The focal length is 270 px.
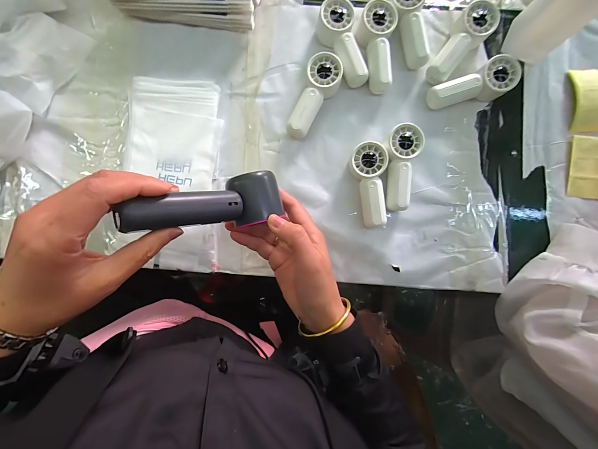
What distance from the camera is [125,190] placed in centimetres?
18.9

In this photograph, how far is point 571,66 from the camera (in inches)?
14.83

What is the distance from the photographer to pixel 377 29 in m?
0.352

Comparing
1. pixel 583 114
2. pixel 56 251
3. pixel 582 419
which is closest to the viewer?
pixel 56 251

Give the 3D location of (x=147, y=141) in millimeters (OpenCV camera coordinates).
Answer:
(-213, -116, 372)

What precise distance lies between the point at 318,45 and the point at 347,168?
0.593ft

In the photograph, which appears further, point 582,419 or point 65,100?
point 65,100

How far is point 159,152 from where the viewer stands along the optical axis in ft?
1.217

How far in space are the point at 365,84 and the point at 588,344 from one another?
0.390 metres

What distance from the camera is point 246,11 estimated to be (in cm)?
35.2

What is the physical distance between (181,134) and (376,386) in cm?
40.4

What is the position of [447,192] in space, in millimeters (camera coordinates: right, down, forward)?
(208, -44, 372)

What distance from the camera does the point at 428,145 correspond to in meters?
0.379

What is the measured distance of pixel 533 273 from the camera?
33.5 cm

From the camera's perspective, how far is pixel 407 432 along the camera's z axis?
0.313m

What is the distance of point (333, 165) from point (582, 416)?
38.3cm

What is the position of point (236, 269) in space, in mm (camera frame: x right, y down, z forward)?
(-87, 63, 372)

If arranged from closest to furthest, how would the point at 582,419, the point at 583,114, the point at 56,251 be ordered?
the point at 56,251, the point at 582,419, the point at 583,114

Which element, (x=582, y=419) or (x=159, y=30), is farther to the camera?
(x=159, y=30)

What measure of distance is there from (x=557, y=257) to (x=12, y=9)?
2.540 ft

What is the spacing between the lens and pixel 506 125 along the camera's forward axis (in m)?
0.378

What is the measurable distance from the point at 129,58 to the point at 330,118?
30.0cm

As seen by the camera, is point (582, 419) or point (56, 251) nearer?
point (56, 251)
